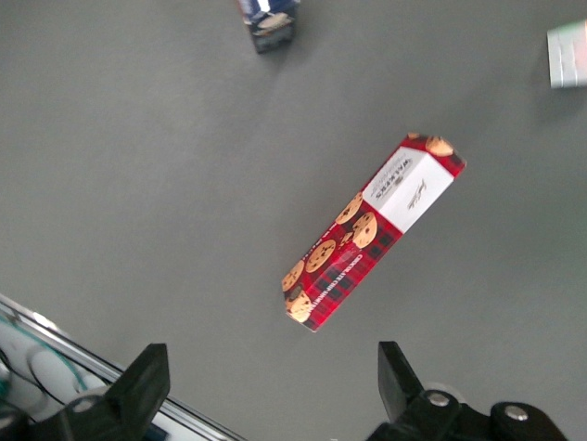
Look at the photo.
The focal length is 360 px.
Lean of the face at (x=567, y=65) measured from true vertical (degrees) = 15 degrees
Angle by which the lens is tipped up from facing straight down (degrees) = 14 degrees
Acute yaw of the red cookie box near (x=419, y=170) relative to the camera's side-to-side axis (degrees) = 50 degrees
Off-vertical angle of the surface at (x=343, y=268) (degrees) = 87 degrees
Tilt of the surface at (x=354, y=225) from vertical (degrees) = 3 degrees
